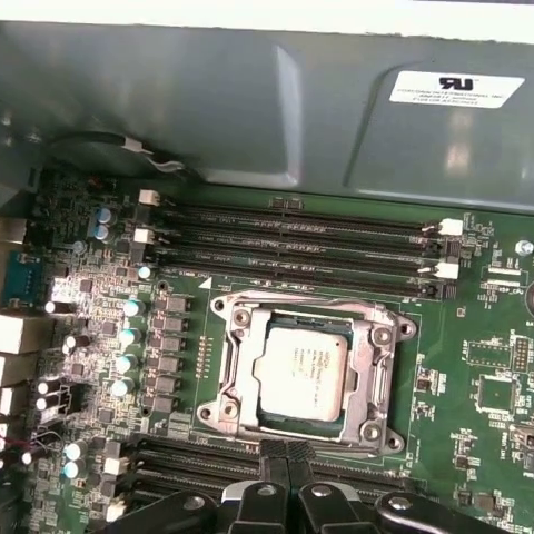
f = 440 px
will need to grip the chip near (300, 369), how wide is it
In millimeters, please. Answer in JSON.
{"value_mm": 43}
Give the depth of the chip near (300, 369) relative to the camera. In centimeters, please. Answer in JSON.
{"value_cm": 21}
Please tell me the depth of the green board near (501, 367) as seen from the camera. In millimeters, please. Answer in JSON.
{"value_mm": 211}
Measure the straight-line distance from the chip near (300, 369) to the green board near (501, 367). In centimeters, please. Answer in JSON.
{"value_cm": 10}
